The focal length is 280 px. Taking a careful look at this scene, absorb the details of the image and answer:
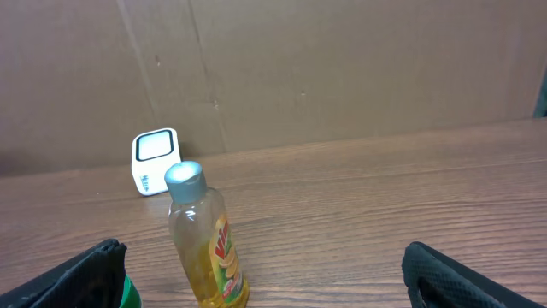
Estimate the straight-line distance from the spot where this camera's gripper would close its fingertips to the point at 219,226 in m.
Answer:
0.153

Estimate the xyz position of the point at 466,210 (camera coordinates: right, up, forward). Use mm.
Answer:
(258, -75, 363)

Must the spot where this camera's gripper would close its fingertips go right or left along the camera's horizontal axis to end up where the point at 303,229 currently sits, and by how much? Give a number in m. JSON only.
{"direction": "right", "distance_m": 0.045}

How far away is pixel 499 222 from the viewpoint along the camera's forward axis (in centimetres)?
33.5

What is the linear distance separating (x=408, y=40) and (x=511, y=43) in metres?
0.190

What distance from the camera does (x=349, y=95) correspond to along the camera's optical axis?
23.13 inches

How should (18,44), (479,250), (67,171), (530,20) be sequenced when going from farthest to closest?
(67,171), (18,44), (530,20), (479,250)

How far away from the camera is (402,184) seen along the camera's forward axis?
438 millimetres

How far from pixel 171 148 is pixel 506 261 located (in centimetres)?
52.5

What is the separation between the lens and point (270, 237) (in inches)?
14.73

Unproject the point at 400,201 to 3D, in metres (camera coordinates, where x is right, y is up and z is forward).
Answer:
(0.187, -0.070, 0.400)

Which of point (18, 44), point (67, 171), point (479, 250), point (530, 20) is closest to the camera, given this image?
point (479, 250)

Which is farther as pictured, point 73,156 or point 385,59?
point 73,156

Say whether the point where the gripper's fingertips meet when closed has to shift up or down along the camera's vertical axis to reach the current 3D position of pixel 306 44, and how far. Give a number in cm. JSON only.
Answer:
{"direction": "up", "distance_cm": 24.9}

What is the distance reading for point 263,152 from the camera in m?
0.631

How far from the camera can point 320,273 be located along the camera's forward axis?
31.0cm

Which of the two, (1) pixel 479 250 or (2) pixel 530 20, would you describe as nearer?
(1) pixel 479 250

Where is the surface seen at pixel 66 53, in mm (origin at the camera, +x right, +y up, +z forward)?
(-442, 214, 592)

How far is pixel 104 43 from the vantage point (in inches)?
22.67

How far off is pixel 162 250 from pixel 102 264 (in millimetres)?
334

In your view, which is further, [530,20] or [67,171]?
[67,171]

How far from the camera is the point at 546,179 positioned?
1.301 feet

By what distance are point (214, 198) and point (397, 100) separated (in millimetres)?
493

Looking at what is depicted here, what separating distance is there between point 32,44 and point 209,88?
1.278ft

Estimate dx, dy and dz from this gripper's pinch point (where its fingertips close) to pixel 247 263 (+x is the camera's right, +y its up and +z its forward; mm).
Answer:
(-29, -101, 243)

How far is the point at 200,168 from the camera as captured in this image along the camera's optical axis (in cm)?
22.5

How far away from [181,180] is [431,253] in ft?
0.588
